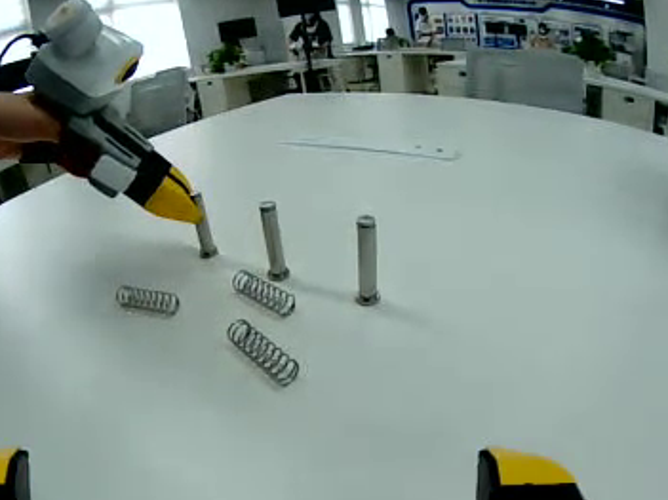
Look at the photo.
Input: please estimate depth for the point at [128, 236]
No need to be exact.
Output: The depth is 40 centimetres.
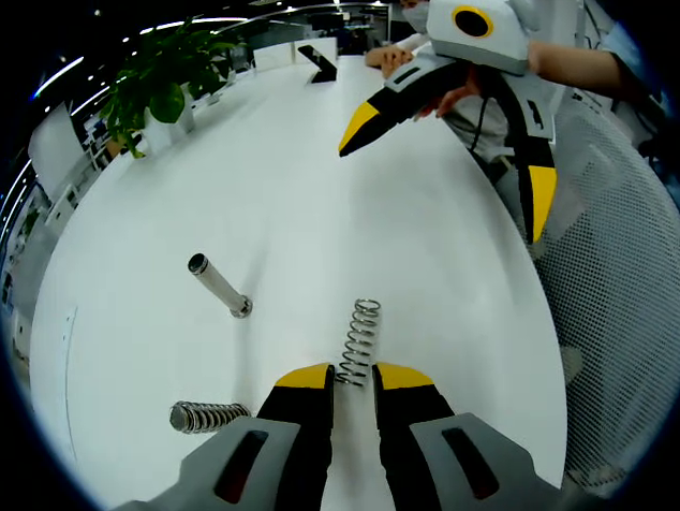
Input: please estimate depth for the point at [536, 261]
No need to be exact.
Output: The depth is 16 centimetres.
